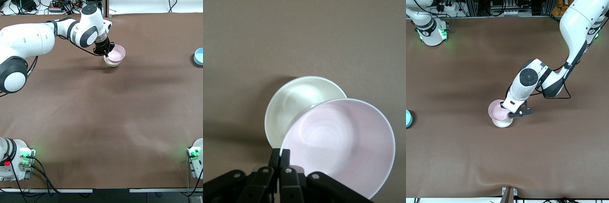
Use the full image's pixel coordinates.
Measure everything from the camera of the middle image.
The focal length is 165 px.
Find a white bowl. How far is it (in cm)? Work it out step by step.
Pixel: (290, 111)
Opposite edges: (264, 129), (329, 80)
Size in the image = √((329 - 264)² + (129 - 80)²) = 81 px
Real size ≈ 10.9 cm
Depth = focal length × real size / size in the image = 165 × 10.9 / 81 = 22.2 cm
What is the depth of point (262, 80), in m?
0.226
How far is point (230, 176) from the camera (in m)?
0.111
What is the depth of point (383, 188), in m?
0.301
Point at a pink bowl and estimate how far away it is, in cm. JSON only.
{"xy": [343, 143], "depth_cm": 19.5}
